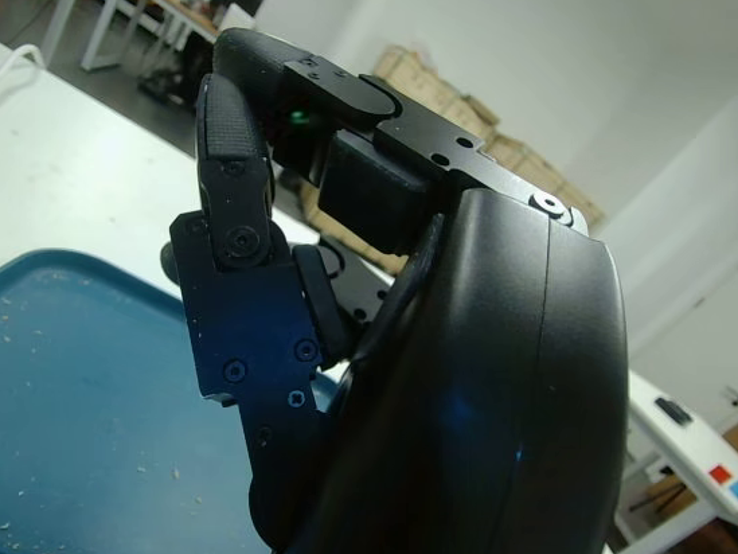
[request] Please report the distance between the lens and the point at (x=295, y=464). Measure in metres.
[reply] Around 0.070 meters.
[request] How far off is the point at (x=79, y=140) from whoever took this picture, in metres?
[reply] It's 0.378 meters away.
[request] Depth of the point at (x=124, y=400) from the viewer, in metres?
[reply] 0.193 meters or so.
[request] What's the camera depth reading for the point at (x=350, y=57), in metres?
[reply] The point at (x=350, y=57) sits about 3.365 meters away.
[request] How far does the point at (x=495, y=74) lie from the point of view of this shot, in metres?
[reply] 3.400 meters from the camera.
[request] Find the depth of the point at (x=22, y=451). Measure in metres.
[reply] It's roughly 0.148 meters from the lens.
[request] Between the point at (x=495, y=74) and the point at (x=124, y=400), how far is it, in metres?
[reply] I'd say 3.808 meters.
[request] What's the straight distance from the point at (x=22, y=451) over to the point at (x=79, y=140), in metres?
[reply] 0.339 meters
